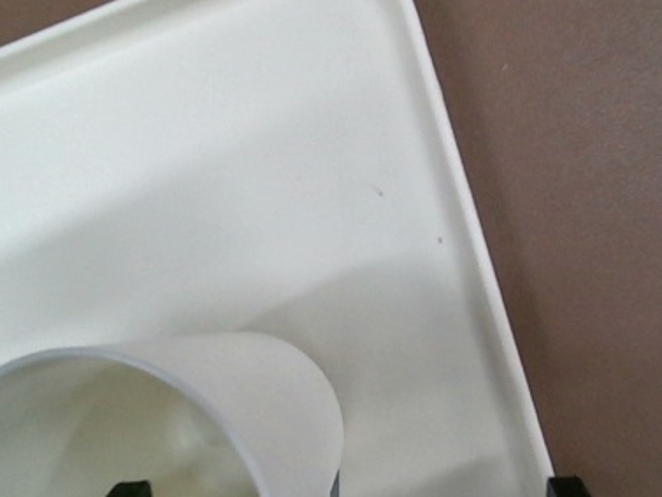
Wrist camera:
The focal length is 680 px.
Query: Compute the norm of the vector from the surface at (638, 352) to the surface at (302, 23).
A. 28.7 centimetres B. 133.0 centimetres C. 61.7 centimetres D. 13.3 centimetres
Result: D
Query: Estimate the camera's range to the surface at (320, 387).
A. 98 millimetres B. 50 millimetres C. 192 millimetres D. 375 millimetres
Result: C
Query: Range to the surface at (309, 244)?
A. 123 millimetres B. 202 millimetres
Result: B
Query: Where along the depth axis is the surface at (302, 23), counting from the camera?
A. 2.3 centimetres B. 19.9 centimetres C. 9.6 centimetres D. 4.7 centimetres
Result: B
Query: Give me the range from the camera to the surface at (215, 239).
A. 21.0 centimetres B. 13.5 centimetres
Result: A
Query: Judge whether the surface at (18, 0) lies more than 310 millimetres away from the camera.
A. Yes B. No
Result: B
